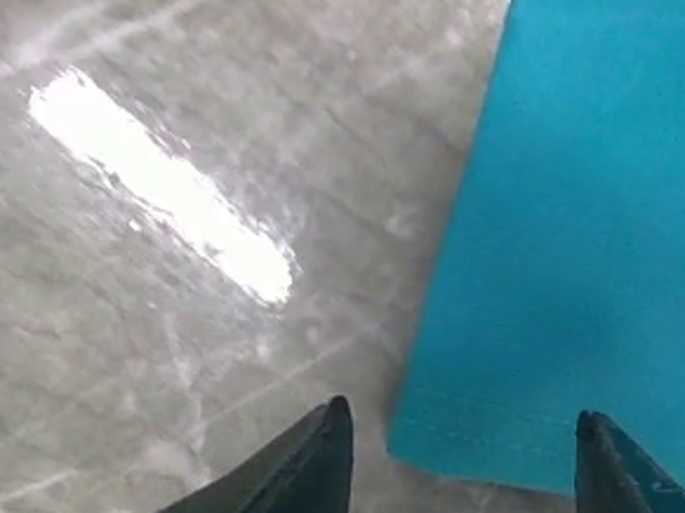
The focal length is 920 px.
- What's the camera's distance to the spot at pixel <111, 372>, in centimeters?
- 17.6 cm
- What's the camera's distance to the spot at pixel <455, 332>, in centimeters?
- 16.7 cm
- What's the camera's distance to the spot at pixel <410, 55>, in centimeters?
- 16.1 cm
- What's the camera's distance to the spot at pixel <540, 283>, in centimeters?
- 16.3 cm
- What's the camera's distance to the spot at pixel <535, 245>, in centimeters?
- 16.2 cm
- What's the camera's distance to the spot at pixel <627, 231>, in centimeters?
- 15.8 cm
